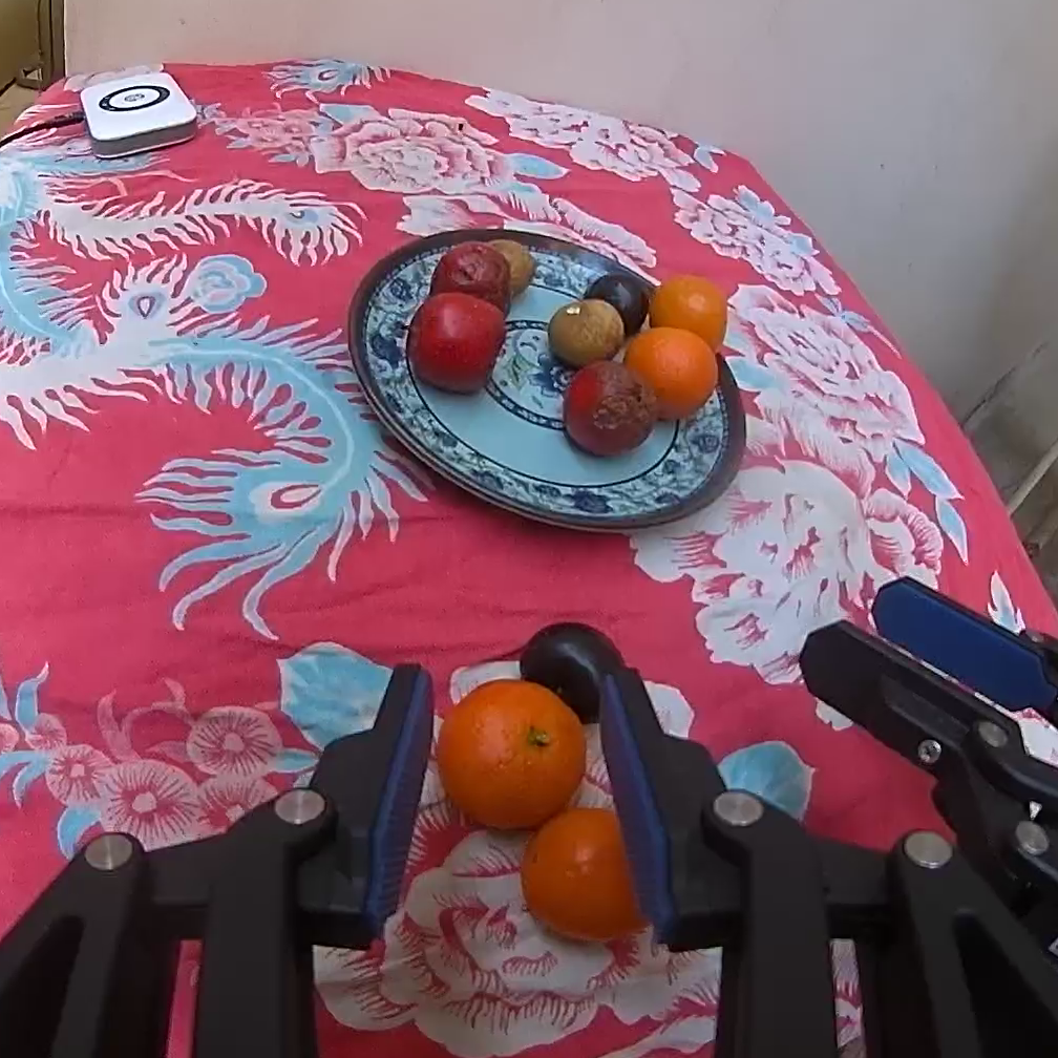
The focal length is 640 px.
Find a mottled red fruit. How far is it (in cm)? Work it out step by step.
Pixel: (453, 344)
Endpoints: (438, 387), (469, 295)
Apparent size = √((469 - 438)² + (387 - 295)²) = 97 px
Physical size ≈ 3.1 cm
Distance = focal length × physical size / apparent size = 640 × 3.1 / 97 = 20.5 cm
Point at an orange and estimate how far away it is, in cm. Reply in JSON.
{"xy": [512, 747], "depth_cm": 12.9}
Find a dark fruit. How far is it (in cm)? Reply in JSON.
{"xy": [471, 269], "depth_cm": 20.5}
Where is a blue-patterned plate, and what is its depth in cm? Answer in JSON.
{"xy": [500, 444], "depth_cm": 20.4}
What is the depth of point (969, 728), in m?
0.099
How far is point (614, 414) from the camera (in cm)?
19.3
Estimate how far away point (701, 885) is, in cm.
6.7
